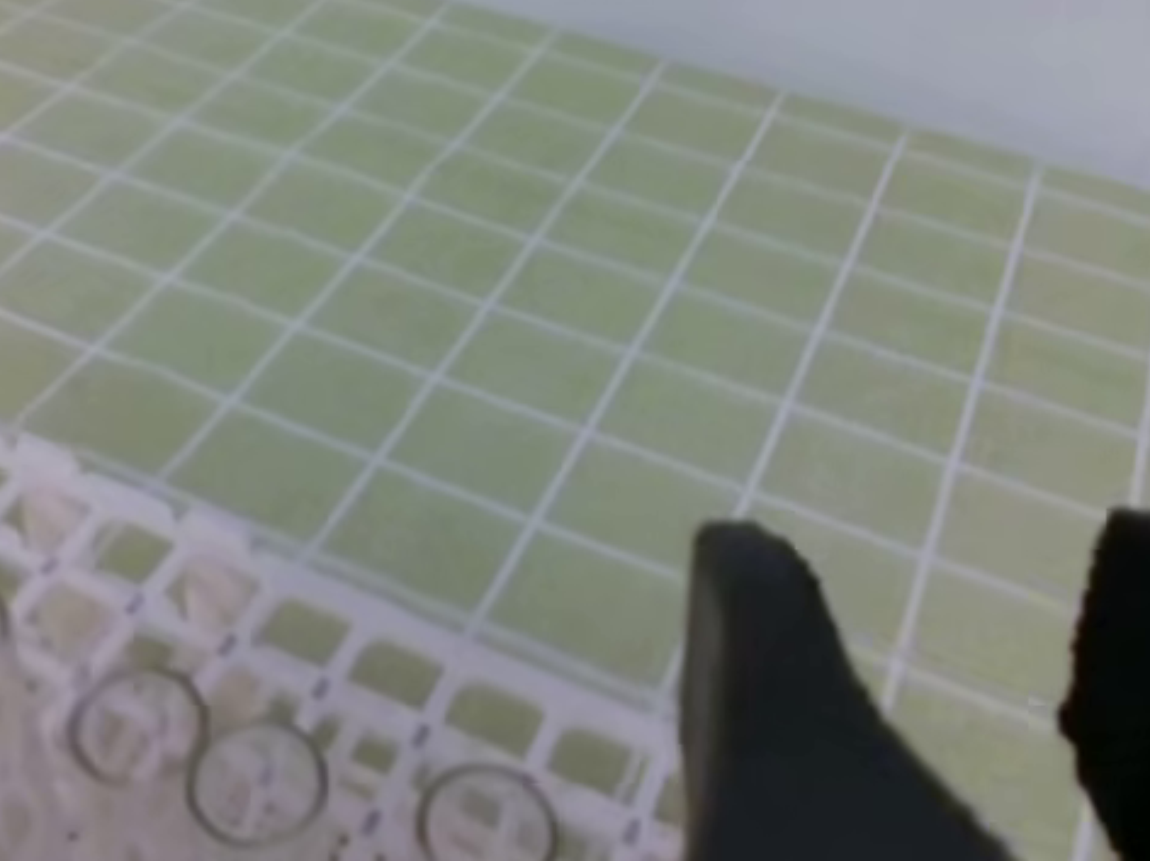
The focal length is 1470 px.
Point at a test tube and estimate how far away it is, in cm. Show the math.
Position in the image: (485, 811)
Edge pixels: (419, 812), (553, 812)
Span in the image = 553 − 419 = 134 px
Physical span ≈ 3.0 cm
Distance = focal length × physical span ÷ span in the image = 1470 × 3.0 ÷ 134 = 32.9 cm
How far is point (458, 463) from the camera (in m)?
0.413
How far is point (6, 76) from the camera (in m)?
0.566
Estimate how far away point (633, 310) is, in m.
0.473
